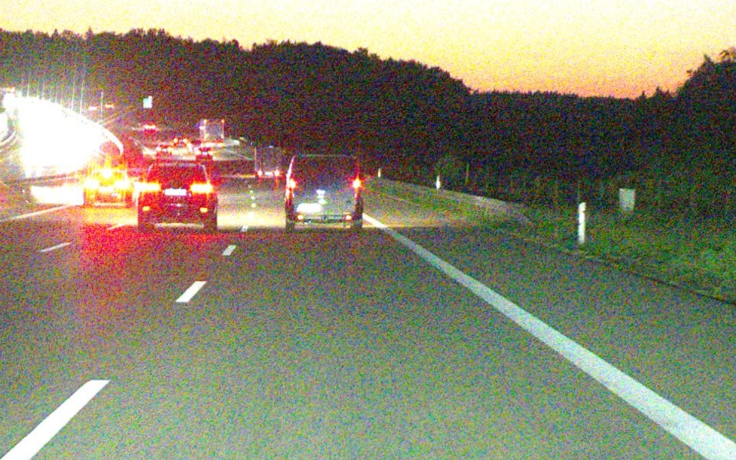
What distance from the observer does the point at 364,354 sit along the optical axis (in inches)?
887

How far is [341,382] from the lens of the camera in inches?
772

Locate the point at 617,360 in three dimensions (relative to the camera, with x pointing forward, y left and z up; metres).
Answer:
(22.23, -2.15, -1.11)

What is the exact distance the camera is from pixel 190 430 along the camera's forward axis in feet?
51.8

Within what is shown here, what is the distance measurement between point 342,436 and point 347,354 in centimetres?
709

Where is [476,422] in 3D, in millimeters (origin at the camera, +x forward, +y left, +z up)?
(16399, -689, -1216)

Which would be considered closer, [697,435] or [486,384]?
[697,435]

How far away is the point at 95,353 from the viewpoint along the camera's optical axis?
879 inches

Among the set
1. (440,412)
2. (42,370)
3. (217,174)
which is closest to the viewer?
(440,412)

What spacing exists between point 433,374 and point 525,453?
5.78 metres

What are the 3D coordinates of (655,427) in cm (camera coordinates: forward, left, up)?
(1637, -182, -124)

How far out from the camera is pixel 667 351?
23.5 meters

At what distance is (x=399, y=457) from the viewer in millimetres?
14364

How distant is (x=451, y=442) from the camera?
15.2 meters

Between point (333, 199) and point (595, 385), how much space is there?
44049 millimetres

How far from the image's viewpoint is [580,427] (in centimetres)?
1633

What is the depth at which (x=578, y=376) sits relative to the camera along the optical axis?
20627 millimetres

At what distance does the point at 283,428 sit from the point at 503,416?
1652 mm

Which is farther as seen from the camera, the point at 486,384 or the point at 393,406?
the point at 486,384

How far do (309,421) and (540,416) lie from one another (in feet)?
5.14

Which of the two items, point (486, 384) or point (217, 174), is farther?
point (217, 174)

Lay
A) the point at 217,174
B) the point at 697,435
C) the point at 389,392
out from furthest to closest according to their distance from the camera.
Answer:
the point at 217,174 > the point at 389,392 > the point at 697,435

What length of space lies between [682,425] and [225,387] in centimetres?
380
